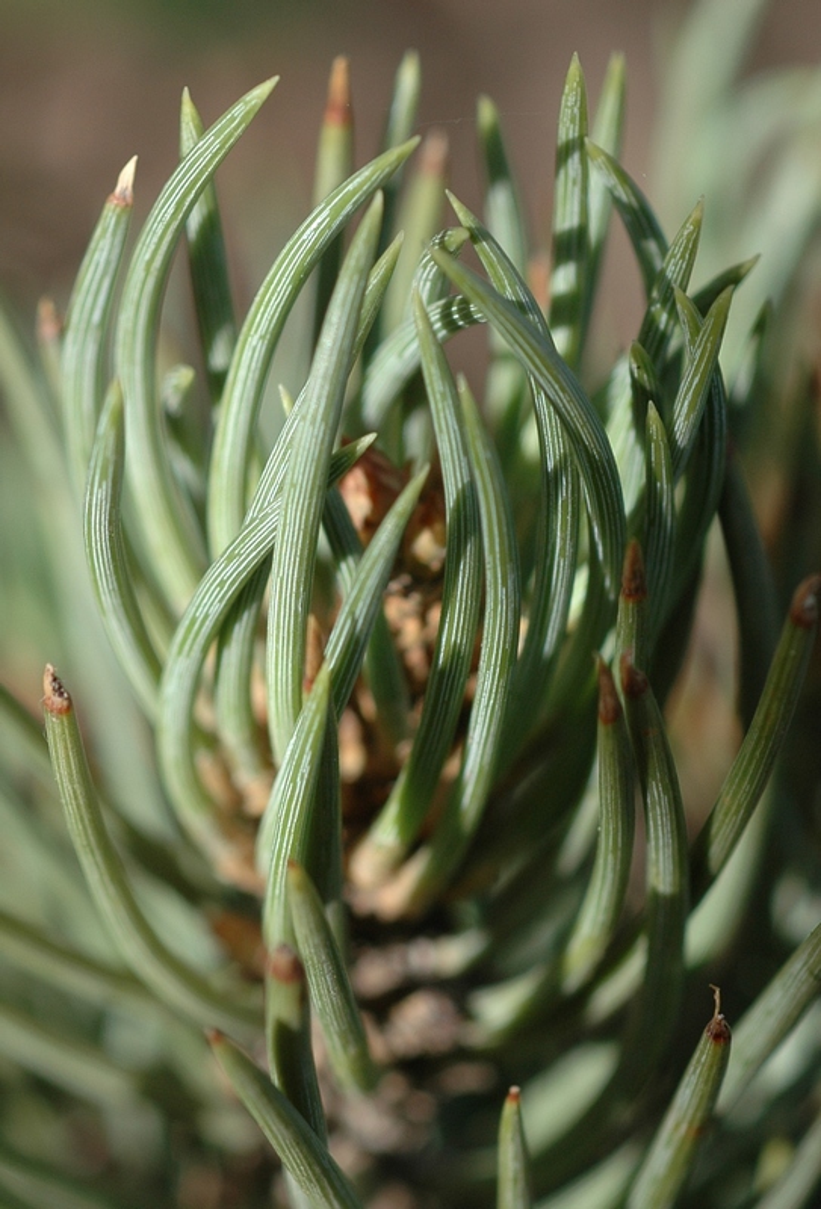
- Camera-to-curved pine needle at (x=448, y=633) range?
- 7.2 centimetres
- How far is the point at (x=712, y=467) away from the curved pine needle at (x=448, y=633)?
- 1.5 centimetres
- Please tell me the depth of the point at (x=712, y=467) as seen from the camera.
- 7.5 centimetres
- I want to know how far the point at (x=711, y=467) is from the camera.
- 7.5 centimetres
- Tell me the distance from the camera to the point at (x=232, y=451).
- 7.6 centimetres
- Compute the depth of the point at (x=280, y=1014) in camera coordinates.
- 7.0 centimetres
